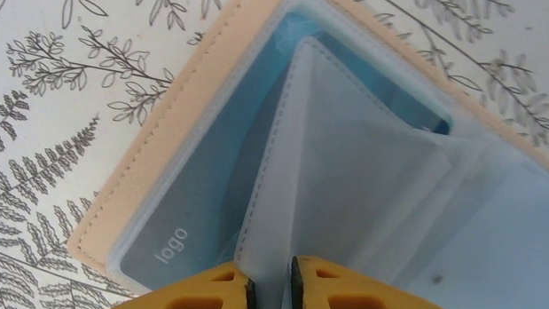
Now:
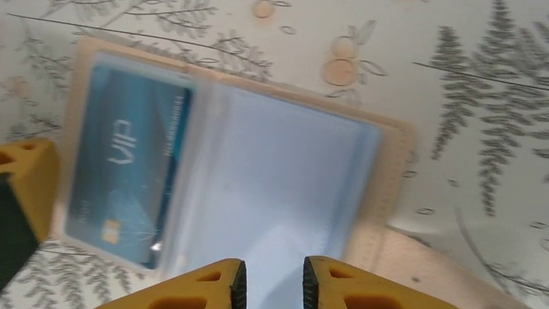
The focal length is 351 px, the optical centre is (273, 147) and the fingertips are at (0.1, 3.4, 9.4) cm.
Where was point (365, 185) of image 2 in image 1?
out of view
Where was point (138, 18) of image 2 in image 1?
out of view
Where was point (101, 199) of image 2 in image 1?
[205, 231]
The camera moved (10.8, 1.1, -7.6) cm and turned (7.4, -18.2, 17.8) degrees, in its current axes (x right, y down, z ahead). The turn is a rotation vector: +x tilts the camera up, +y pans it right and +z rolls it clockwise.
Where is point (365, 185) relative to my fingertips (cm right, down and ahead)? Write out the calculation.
In image 1: out of view, so can't triangulate
Depth by eye: about 13.9 cm
Right of the camera = (x - centre x) * depth / focal length = (365 - 273) * 13.9 / 351 = 3.6 cm
Down from the camera = (y - centre y) * depth / focal length = (185 - 147) * 13.9 / 351 = 1.5 cm
From the fingertips = (right, down, depth) - fingertips = (3.6, 1.5, 13.9) - (0.1, 3.4, 9.4) = (3.5, -1.9, 4.5) cm
Between the fingers? no
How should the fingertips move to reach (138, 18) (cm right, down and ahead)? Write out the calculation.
In image 1: out of view, so can't triangulate
Depth by eye: about 16.7 cm
Right of the camera = (x - centre x) * depth / focal length = (138 - 273) * 16.7 / 351 = -6.4 cm
Down from the camera = (y - centre y) * depth / focal length = (18 - 147) * 16.7 / 351 = -6.1 cm
From the fingertips = (right, down, depth) - fingertips = (-6.4, -6.1, 16.7) - (0.1, 3.4, 9.4) = (-6.5, -9.5, 7.3) cm
Between the fingers? no
